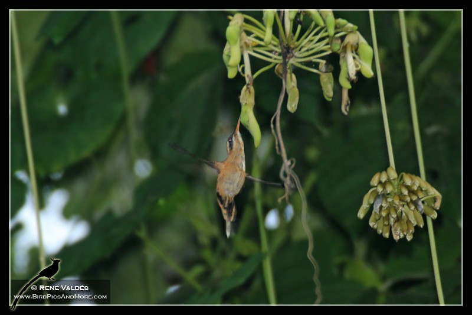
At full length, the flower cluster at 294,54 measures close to 121mm.
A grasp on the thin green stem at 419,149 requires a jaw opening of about 4mm.
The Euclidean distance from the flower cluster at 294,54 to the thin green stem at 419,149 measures 155mm.
